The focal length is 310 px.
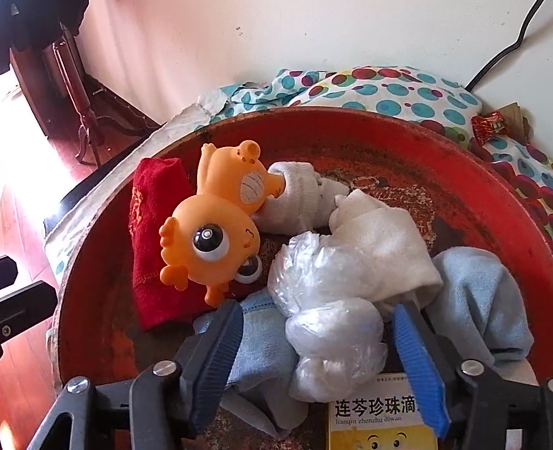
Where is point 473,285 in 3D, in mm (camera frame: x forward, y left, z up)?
(108, -79, -25)

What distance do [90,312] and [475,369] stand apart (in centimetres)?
20.8

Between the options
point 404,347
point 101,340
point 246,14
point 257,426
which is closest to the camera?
point 404,347

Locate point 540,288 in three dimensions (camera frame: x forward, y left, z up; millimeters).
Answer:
(152, -175, -43)

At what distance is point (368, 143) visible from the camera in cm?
25.2

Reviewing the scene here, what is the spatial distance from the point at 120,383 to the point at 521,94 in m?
0.41

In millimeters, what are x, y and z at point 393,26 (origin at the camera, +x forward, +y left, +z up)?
(321, -141, 255)

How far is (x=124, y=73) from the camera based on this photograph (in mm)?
1190

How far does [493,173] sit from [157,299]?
0.24 m

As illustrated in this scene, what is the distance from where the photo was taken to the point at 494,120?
0.855 feet

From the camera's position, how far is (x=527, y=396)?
5.3 centimetres

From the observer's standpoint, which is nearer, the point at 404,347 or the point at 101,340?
the point at 404,347

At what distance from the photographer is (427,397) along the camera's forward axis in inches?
2.66

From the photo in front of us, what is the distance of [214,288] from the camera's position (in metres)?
0.16

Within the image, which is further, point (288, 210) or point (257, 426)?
point (288, 210)

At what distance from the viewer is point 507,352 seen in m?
0.10

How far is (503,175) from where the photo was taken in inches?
9.33

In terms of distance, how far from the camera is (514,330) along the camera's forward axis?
0.329ft

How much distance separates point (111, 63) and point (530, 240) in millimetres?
1692

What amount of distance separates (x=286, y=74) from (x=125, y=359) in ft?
1.49

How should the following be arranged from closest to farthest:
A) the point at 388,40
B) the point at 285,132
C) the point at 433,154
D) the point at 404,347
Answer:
the point at 404,347
the point at 433,154
the point at 285,132
the point at 388,40

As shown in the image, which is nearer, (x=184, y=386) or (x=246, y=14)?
(x=184, y=386)

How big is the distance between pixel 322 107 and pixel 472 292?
19.2 cm
